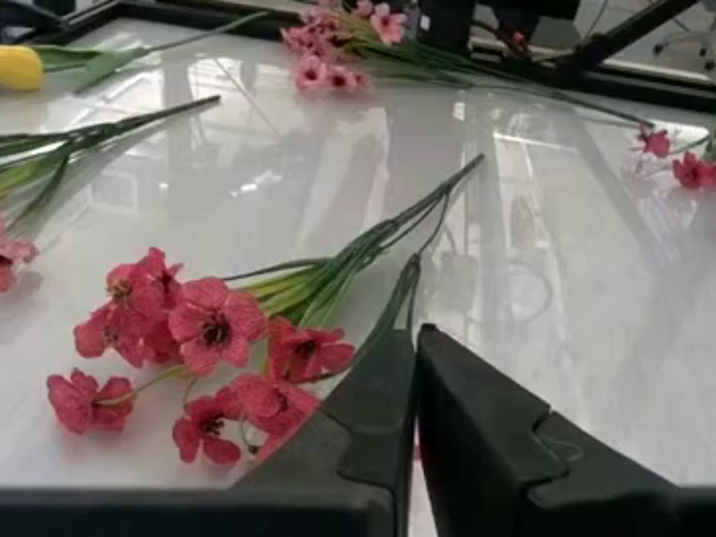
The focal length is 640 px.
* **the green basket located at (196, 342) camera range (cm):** No green basket in view
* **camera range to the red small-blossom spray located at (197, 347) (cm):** 24.7
